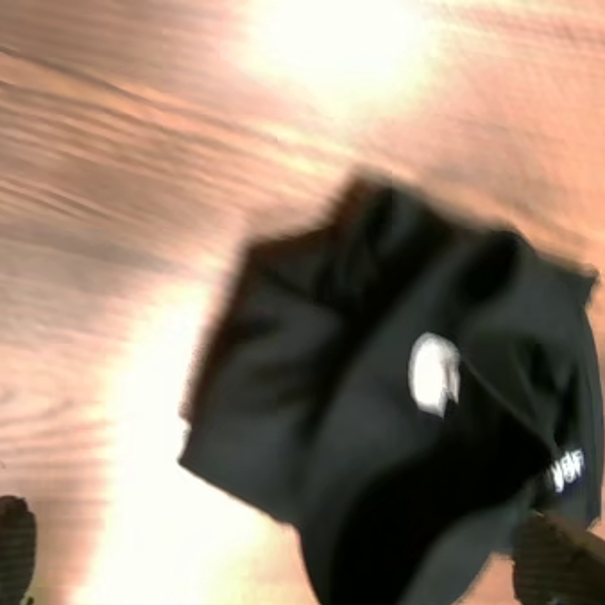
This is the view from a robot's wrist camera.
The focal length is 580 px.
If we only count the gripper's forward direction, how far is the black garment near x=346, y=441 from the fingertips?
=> 14.2 centimeters
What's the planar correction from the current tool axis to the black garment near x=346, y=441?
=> Right 3.1 centimeters; down 9.1 centimeters
